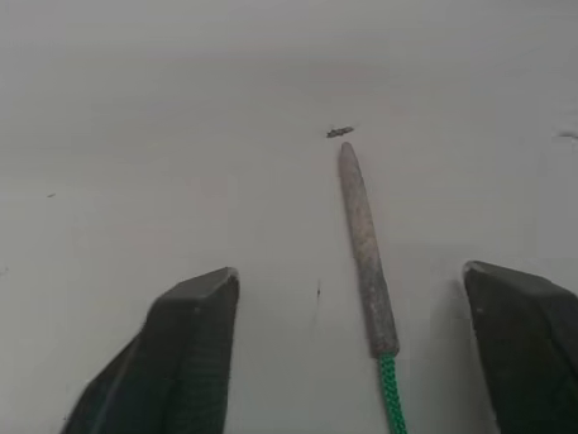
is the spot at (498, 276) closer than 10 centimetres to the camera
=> yes
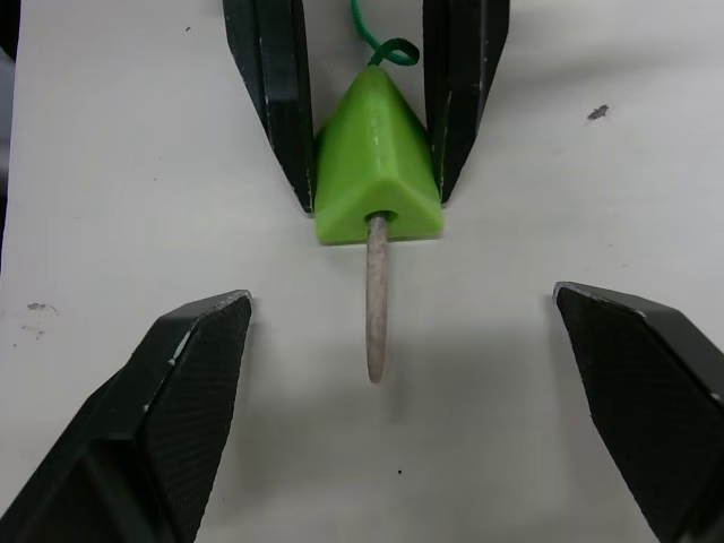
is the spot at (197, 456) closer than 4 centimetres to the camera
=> no
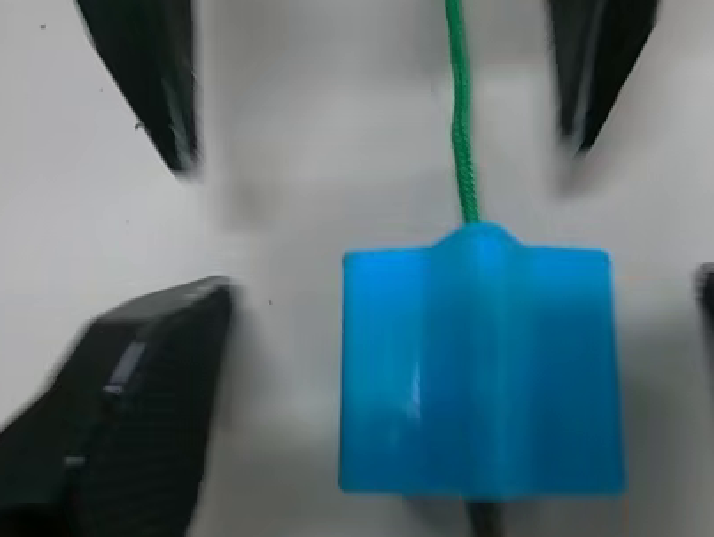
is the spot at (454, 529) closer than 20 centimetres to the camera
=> yes
